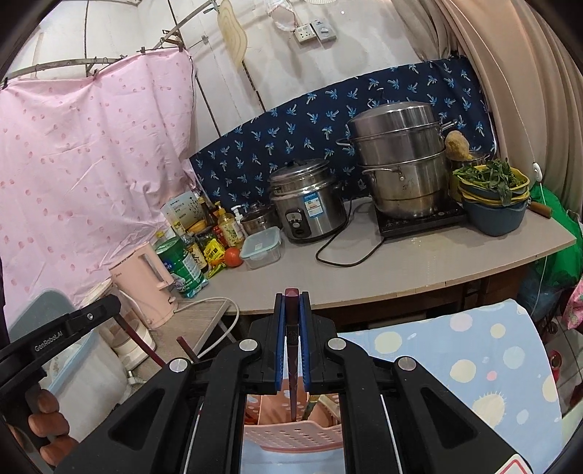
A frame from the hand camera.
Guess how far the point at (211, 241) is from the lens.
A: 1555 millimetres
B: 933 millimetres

B

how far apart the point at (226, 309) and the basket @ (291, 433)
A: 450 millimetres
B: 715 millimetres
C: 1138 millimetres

A

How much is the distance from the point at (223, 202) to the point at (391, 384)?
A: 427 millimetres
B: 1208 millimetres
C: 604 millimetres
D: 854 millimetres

B

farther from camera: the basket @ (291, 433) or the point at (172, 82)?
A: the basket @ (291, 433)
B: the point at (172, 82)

B

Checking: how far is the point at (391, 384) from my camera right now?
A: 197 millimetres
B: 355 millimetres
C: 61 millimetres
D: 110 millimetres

C

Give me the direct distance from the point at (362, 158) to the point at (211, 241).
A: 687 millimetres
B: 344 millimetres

A

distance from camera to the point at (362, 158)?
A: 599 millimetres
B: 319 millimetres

A

